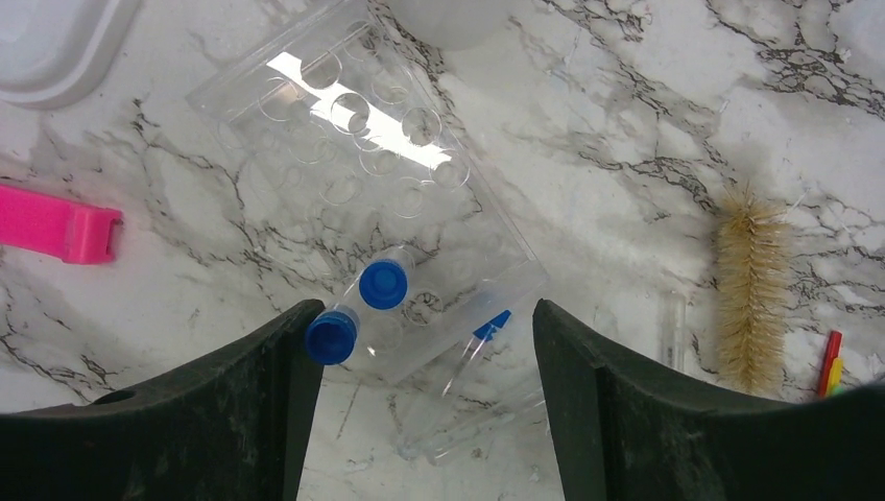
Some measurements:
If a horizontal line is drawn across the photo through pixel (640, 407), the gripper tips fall above it.
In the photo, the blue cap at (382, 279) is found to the left of the gripper.
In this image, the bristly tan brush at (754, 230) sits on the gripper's right.
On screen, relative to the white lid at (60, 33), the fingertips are lower.
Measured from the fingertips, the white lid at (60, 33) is 18.5cm away.
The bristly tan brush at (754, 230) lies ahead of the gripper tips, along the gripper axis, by 4.7cm.
